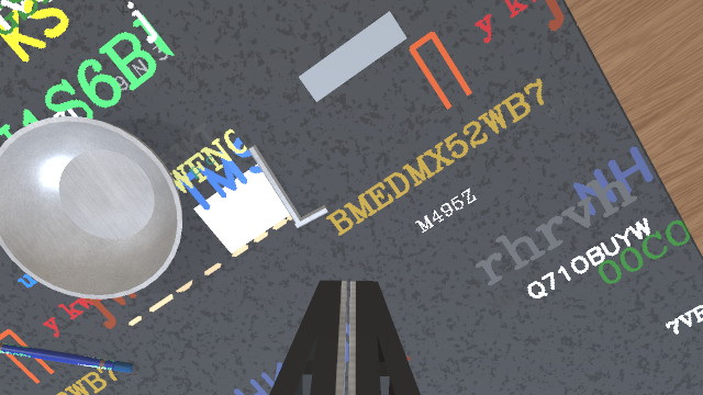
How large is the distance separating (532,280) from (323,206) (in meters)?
0.157

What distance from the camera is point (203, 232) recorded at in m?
0.379

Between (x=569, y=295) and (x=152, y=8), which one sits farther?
(x=569, y=295)

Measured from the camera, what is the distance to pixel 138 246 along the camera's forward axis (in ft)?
1.222

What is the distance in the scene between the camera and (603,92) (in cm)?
34.9

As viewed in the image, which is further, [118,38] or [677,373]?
[677,373]

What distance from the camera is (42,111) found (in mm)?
352

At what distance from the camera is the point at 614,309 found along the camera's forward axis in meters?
0.399

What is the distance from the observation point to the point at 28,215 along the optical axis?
35.6 cm

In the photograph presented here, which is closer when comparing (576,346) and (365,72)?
(365,72)

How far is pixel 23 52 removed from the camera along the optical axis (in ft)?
1.117

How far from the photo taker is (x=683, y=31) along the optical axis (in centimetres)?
100.5

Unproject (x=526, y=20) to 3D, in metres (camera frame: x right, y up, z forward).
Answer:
(0.106, 0.107, 0.335)

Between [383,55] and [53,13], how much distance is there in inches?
7.91

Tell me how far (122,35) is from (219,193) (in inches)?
4.48

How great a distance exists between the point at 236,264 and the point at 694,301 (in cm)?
32.8

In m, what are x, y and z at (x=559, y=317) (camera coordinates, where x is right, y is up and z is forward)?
(0.151, -0.087, 0.401)
